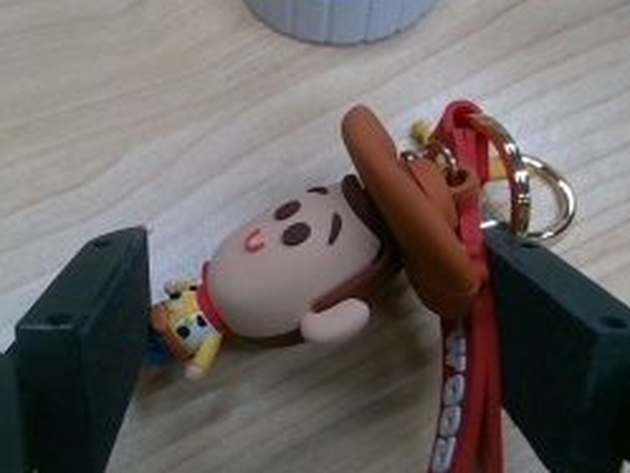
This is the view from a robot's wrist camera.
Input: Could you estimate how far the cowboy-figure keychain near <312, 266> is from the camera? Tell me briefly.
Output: Estimated at 3.3 inches.
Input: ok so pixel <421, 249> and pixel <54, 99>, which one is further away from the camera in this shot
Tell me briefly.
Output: Probably pixel <54, 99>.
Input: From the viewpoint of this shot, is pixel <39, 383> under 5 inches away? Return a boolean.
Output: True
